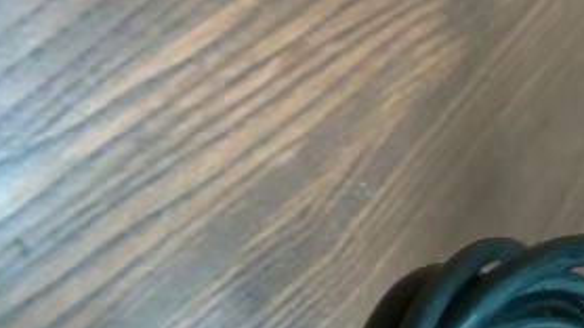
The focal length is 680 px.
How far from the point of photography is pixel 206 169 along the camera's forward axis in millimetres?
234

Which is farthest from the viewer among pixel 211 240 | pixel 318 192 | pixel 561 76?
pixel 561 76

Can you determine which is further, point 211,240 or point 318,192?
point 318,192

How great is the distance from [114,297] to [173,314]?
0.066ft

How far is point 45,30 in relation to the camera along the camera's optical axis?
21.1cm

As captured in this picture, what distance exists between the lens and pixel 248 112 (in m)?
0.24

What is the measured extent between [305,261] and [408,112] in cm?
7.7

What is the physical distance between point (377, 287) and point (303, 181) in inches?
2.12

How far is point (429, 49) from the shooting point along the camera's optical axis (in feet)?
0.95

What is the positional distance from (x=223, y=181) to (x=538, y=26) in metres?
0.18

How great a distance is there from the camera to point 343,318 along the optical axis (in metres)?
0.26

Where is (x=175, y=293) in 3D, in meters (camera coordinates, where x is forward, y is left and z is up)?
(0.225, 0.038, -0.043)

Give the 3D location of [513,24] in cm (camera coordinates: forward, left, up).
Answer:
(31.7, -10.3, 6.5)

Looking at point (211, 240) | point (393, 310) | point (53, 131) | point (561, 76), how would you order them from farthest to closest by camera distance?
point (561, 76)
point (211, 240)
point (53, 131)
point (393, 310)

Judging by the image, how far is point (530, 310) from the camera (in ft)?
0.34

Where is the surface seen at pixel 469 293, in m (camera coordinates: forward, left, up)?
(0.096, -0.026, -0.019)

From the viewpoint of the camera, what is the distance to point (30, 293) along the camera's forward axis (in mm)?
203

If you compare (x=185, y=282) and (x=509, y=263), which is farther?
(x=185, y=282)

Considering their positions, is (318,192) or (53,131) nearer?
(53,131)

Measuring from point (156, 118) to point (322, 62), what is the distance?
0.07 meters

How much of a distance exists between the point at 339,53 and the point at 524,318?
17.6cm

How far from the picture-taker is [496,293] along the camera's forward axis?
0.310 ft

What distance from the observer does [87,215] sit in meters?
0.21
